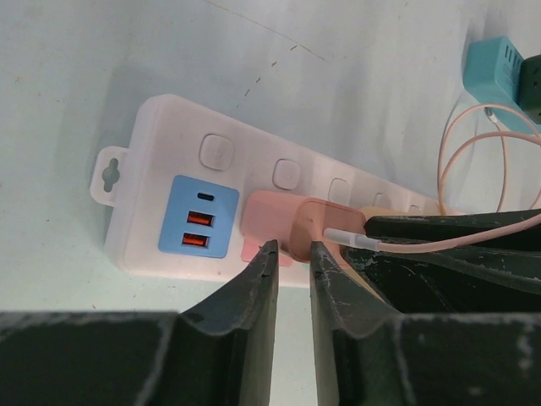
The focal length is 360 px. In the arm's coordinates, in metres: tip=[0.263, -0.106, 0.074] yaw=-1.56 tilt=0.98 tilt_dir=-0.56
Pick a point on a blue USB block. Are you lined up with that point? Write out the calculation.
Blue USB block: at (203, 202)
Going straight down, the gripper lands at: (291, 249)
Error right in the picture ≈ -0.021 m
Error up in the picture ≈ 0.018 m
Picture right, in the arm's axes = (cos(yaw), sin(yaw)) = (cos(-1.56), sin(-1.56)) = (0.011, -1.000)
Picture up, in the arm's axes = (-sin(yaw), cos(yaw)) = (1.000, 0.011)
Move = error right × picture right + error up × picture up = -0.021 × (0.011, -1.000) + 0.018 × (1.000, 0.011) = (0.018, 0.021) m
Goal = tip + move = (0.263, -0.106) + (0.018, 0.021) = (0.281, -0.085) m
Distance to move = √(0.018² + 0.021²) = 0.028 m
Lined up (within 0.02 m)? 0.028 ≥ 0.02, so no
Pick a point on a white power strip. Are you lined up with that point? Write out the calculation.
White power strip: at (190, 143)
Going straight down, the gripper lands at: (291, 249)
Error right in the picture ≈ -0.026 m
Error up in the picture ≈ 0.045 m
Picture right, in the arm's axes = (cos(yaw), sin(yaw)) = (cos(-1.56), sin(-1.56)) = (0.011, -1.000)
Picture up, in the arm's axes = (-sin(yaw), cos(yaw)) = (1.000, 0.011)
Move = error right × picture right + error up × picture up = -0.026 × (0.011, -1.000) + 0.045 × (1.000, 0.011) = (0.045, 0.026) m
Goal = tip + move = (0.263, -0.106) + (0.045, 0.026) = (0.308, -0.080) m
Distance to move = √(0.045² + 0.026²) = 0.052 m
Lined up (within 0.02 m)? 0.052 ≥ 0.02, so no
